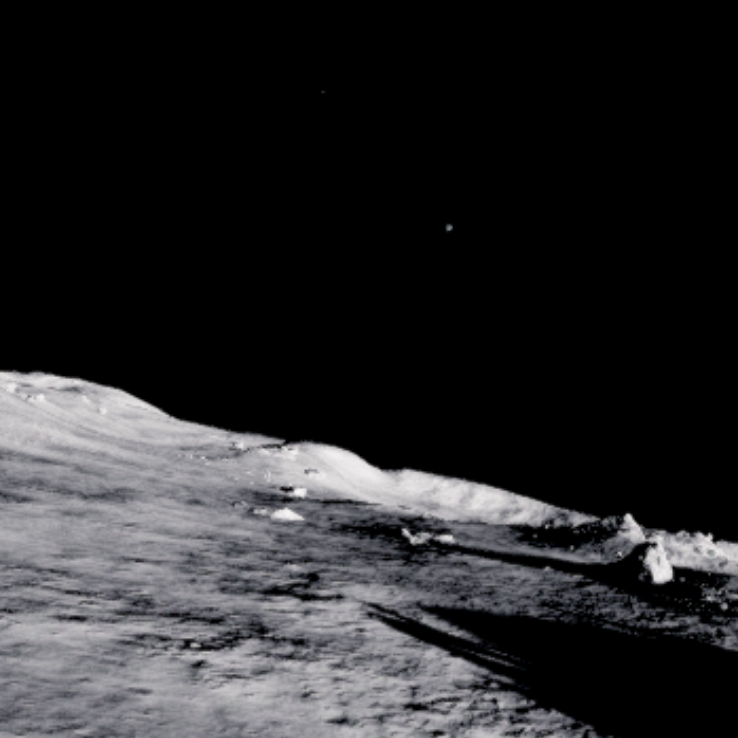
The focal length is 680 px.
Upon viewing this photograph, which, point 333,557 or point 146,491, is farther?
point 146,491

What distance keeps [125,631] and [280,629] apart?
7329 millimetres

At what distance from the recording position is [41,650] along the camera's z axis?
16.2m

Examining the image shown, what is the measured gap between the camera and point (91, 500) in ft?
153

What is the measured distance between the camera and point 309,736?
15.9 meters

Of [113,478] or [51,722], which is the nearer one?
[51,722]

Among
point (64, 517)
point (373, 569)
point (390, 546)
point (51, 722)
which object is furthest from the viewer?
point (390, 546)

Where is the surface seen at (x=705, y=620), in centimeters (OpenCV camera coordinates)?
(2226, 1737, 4757)

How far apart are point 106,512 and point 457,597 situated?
23.4 m

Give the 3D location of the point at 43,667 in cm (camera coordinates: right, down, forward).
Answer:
(-798, 737, 1516)

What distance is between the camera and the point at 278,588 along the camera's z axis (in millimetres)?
33292

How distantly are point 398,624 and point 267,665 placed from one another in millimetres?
12596

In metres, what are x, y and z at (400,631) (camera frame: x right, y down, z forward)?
(1.30, 12.29, 30.72)

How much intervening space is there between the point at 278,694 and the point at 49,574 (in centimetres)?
1099

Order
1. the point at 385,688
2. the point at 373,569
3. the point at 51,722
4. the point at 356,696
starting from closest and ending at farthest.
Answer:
the point at 51,722, the point at 356,696, the point at 385,688, the point at 373,569

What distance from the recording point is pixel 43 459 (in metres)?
65.9

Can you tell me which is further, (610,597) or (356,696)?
(610,597)

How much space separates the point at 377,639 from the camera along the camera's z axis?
1102 inches

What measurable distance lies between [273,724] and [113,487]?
4769 centimetres

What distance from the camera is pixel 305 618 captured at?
93.5 ft

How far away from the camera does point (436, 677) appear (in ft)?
80.4

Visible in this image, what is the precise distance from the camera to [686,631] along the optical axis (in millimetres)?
42808

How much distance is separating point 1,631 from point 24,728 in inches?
219
